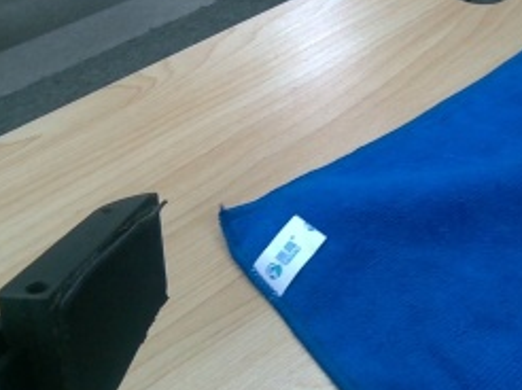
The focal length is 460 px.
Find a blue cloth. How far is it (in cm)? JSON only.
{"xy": [459, 363], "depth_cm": 19.7}
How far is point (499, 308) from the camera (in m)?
0.210
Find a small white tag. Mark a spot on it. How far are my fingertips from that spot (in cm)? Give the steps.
Where the fingertips would meet: pixel (345, 219), depth ≈ 11.4 cm
Small white tag: pixel (291, 249), depth ≈ 22.5 cm
Ahead = object depth - fingertip depth = 22.5 - 11.4 = 11.1 cm
Right of the fingertips ≈ -1.7 cm
Down from the fingertips ≈ 2.2 cm
Total distance = sqrt(ahead^2 + right^2 + down^2) = sqrt(11.1^2 + (-1.7)^2 + 2.2^2) = 11.4 cm
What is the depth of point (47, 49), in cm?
131.4
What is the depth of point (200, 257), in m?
0.235
